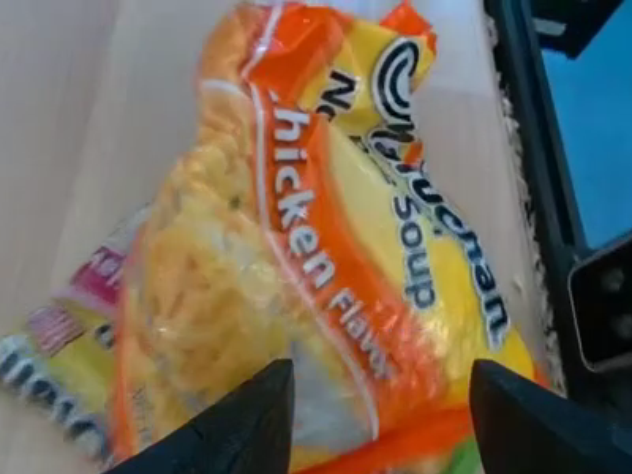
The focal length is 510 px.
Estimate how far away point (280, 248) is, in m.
0.107
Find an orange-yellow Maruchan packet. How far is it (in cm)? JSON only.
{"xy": [308, 261], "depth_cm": 10.9}
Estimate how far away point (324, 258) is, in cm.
11.1
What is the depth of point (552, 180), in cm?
24.8
